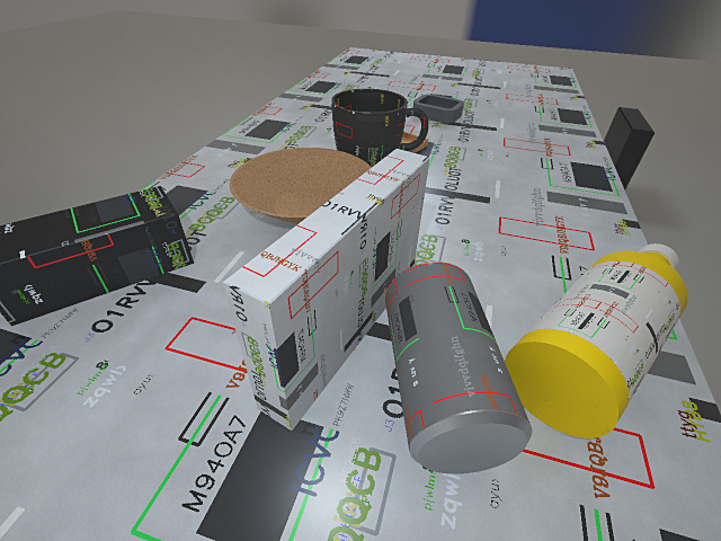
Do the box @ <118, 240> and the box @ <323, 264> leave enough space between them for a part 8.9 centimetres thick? yes
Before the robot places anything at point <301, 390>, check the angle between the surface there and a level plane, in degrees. 90°
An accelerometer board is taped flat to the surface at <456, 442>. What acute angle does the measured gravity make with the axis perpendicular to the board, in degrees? 90°
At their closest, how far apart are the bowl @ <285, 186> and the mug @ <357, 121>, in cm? 2.6 centimetres
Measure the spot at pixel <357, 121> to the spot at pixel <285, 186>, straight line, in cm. 11.5 centimetres
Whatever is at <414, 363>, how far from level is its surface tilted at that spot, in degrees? 53°
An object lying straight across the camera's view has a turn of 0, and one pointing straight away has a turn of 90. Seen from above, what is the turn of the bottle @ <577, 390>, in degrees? 43°
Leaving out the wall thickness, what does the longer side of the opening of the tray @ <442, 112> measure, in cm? 6.1 centimetres
